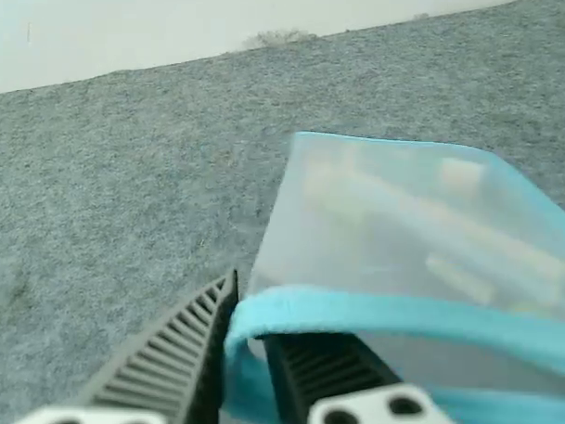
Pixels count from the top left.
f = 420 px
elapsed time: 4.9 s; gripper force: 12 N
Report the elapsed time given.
4.9 s
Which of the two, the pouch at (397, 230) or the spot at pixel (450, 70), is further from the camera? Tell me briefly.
Looks like the spot at pixel (450, 70).
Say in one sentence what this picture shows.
A black ridged gripper is holding the edge of a translucent pouch with light blue trim above a grey, felt-like surface.
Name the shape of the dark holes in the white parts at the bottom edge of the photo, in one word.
Round
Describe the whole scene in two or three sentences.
Black ridged gripper fingers with white parts at their base pinch the light blue edge of a see-through pouch. Some blurry pale and bluish items are visible inside the pouch. Behind it is a grey, fuzzy surface, with a whitish area beyond its edge at the top.
